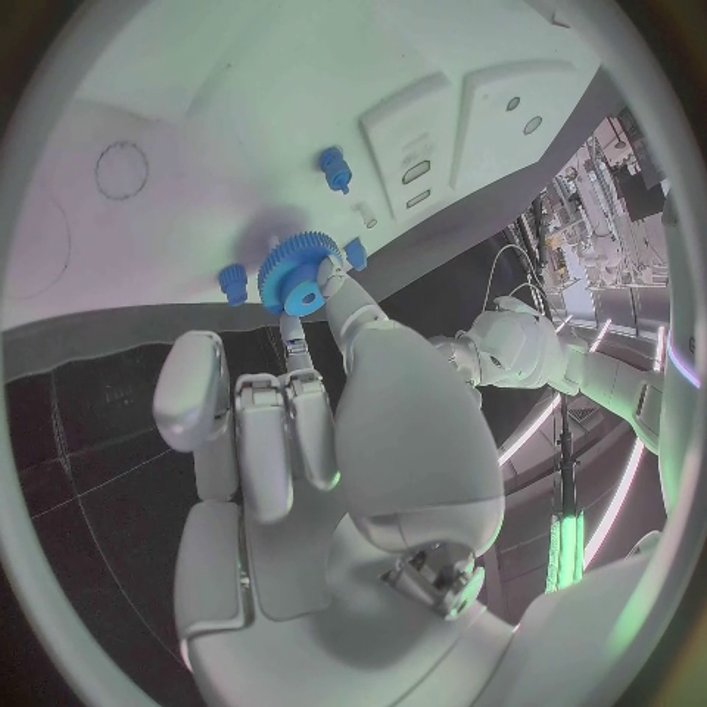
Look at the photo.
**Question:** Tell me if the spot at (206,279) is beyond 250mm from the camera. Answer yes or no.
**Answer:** No

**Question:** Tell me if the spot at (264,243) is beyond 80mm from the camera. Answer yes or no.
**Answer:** Yes

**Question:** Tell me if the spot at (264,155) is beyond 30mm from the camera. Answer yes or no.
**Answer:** Yes

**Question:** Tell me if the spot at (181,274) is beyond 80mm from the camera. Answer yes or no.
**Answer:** Yes

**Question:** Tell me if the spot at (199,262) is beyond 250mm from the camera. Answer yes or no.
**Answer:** No

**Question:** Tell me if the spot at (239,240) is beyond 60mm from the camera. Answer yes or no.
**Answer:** Yes

